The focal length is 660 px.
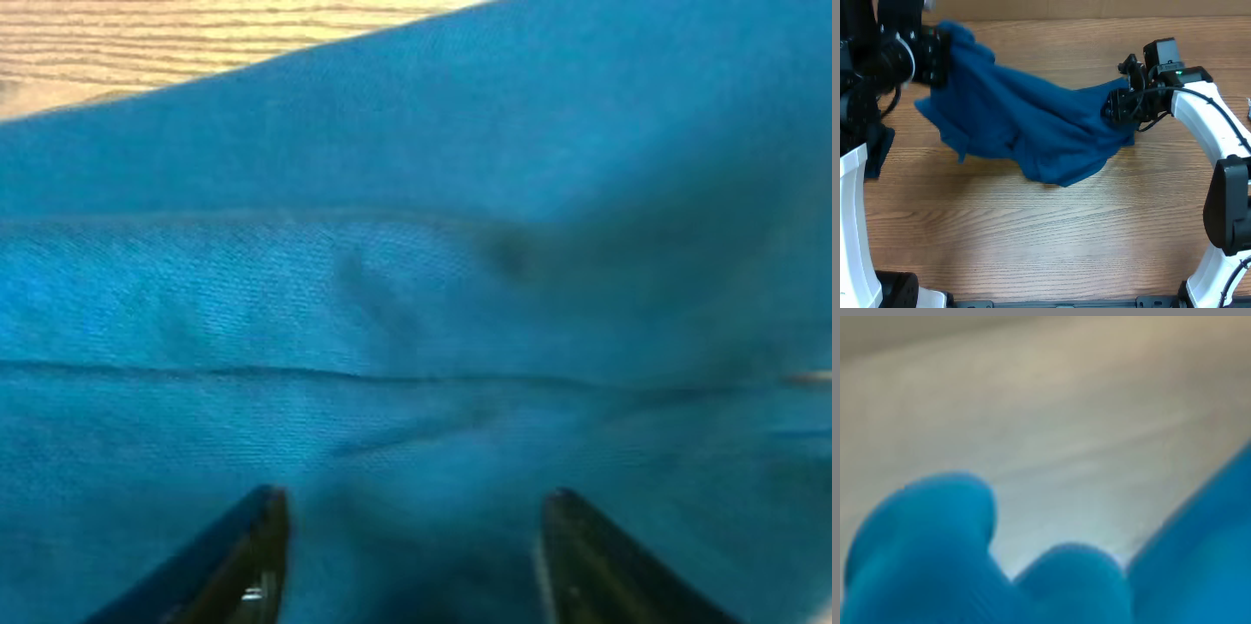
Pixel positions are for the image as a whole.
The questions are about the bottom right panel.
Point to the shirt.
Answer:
[991,604]

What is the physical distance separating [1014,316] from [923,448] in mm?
174

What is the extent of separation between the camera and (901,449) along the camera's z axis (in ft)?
1.97

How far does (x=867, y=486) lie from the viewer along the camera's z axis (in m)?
0.58

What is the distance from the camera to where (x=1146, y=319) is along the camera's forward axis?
701 millimetres

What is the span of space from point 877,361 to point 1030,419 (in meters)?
0.16

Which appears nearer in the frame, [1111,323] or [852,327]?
[852,327]

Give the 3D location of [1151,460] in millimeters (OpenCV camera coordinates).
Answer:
(100, -10, 624)

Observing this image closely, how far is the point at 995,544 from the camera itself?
0.57 meters

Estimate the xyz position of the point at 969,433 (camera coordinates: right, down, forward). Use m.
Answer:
(-0.071, -0.034, 0.615)

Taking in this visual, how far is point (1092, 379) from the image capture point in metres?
0.66

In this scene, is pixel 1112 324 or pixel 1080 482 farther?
pixel 1112 324

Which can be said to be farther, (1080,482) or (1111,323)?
(1111,323)

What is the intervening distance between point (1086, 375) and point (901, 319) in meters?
0.19

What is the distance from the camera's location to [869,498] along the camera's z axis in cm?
57.4

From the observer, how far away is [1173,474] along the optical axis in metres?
0.62

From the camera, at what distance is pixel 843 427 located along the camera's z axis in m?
0.60

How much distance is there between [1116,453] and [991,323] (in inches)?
7.37
